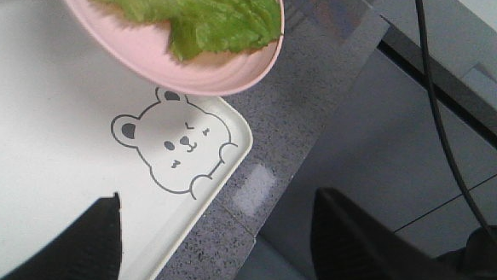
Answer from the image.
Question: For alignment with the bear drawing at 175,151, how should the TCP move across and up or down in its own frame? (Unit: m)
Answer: Move 0.029m to the left and 0.092m down.

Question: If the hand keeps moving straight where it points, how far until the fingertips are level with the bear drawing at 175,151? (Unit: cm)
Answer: 22.8cm along the approach axis.

